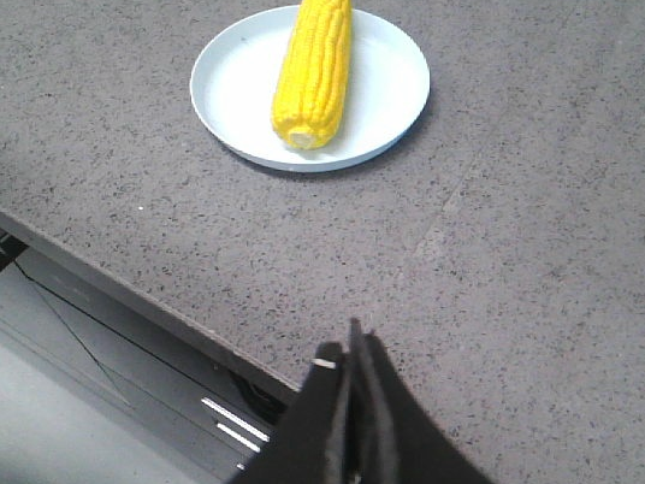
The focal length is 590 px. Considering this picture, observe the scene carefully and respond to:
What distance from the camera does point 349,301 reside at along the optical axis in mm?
363

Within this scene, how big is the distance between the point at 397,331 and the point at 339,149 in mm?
148

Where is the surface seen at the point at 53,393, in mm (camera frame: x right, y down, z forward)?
(-528, 296, 1203)

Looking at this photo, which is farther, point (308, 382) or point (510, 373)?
point (510, 373)

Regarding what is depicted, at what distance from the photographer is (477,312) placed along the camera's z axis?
0.36 meters

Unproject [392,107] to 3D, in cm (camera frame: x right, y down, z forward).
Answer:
(5.4, -10.3, 45.0)

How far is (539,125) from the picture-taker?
1.464 feet

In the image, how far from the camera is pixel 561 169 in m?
0.42

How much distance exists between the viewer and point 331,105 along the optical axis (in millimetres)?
408

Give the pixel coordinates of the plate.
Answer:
(232, 87)

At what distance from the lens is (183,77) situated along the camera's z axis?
48.6cm

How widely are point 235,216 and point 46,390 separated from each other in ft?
3.24

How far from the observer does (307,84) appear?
1.343 feet

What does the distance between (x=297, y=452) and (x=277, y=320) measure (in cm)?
28.1

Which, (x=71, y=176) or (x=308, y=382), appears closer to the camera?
(x=308, y=382)

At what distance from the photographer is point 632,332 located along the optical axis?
0.35m

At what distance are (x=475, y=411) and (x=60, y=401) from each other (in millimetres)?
1074

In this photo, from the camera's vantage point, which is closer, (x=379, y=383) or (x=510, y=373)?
(x=379, y=383)
